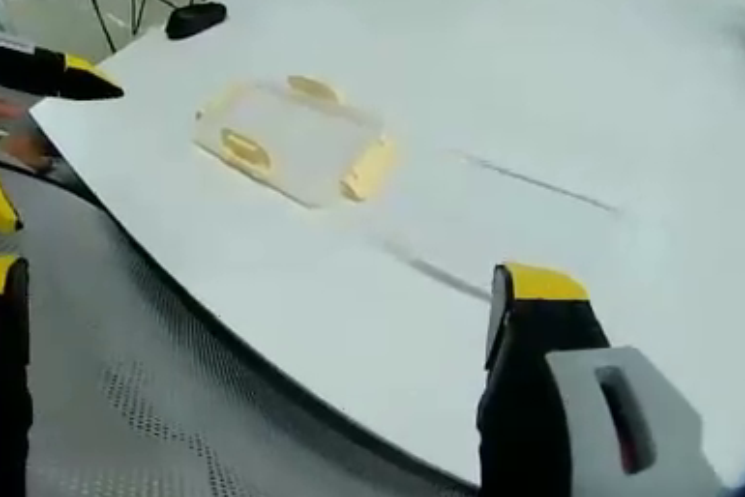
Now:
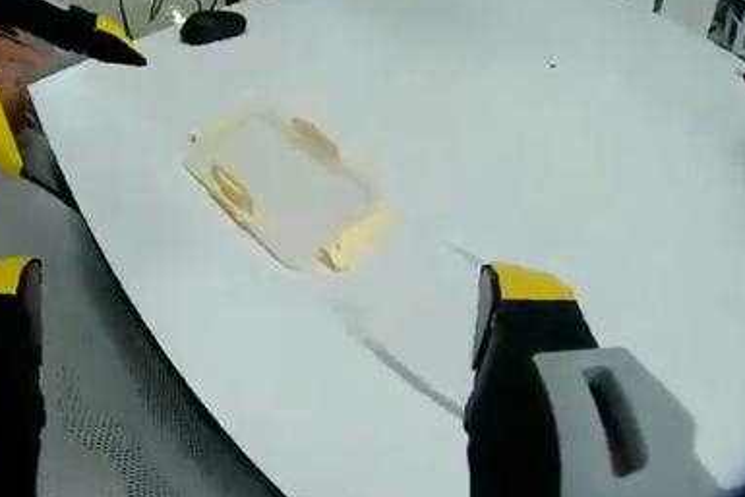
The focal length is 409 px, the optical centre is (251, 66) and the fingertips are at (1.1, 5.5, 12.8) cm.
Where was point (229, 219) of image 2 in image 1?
[245, 177]
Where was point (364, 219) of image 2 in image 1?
[373, 149]
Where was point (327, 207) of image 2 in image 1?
[337, 147]
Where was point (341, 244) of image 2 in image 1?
[358, 175]
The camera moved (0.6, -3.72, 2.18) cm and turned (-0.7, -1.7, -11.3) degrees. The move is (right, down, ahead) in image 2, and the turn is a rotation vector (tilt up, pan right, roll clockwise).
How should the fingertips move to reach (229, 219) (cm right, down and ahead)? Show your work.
Match in image 1: (245, 177)
Lens distortion: too large to triangulate
Depth ≈ 32.1 cm
Right of the camera ≈ -1.8 cm
Down from the camera ≈ 12.7 cm
Offset = (right, down, depth) − fingertips = (-1.8, 12.7, 32.1) − (1.1, 5.5, 12.8) = (-2.9, 7.2, 19.3) cm
Between the fingers? no
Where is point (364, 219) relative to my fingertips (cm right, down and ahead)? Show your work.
Match in image 1: (373, 149)
Lens distortion: too large to triangulate
Depth ≈ 30.2 cm
Right of the camera ≈ 9.0 cm
Down from the camera ≈ 12.3 cm
Offset = (right, down, depth) − fingertips = (9.0, 12.3, 30.2) − (1.1, 5.5, 12.8) = (7.9, 6.8, 17.4) cm
Between the fingers? no
